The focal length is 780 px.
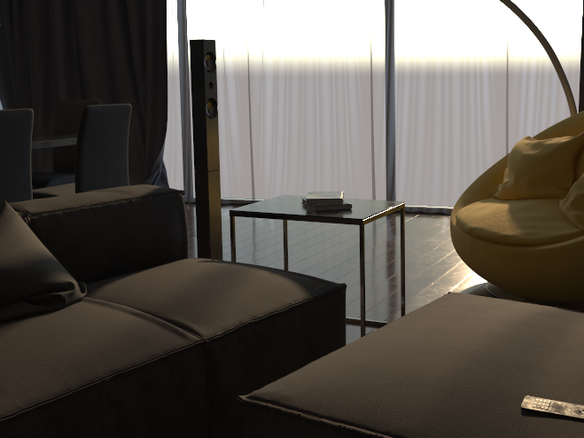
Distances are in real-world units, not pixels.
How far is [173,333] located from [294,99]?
14.8ft

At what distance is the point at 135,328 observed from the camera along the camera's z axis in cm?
221

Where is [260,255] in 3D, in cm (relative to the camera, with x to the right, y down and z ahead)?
(-19, 23, 494)

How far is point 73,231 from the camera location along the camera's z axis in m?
2.78

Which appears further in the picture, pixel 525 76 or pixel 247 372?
pixel 525 76

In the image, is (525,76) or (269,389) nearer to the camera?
(269,389)

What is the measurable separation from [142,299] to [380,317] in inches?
56.9

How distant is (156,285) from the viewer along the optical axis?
2561mm

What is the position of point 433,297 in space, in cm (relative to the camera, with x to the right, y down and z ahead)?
(71, 39, 389)

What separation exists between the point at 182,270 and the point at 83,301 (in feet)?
1.32

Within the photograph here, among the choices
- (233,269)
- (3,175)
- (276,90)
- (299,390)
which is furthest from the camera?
(276,90)

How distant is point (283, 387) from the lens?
72.0 inches

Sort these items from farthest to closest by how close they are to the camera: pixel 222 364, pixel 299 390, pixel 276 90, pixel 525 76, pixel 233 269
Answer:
pixel 276 90
pixel 525 76
pixel 233 269
pixel 222 364
pixel 299 390

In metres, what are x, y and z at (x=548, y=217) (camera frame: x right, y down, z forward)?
(1.21, 0.00, 3.59)

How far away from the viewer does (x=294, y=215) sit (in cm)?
310

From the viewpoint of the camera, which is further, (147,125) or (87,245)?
(147,125)

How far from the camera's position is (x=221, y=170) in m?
6.89

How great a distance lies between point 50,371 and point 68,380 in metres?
0.05

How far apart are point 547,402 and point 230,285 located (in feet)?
4.05

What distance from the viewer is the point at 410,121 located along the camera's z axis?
619 cm

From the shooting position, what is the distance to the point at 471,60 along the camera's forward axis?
5884mm

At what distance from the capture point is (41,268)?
237cm

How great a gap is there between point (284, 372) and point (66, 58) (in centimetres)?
538
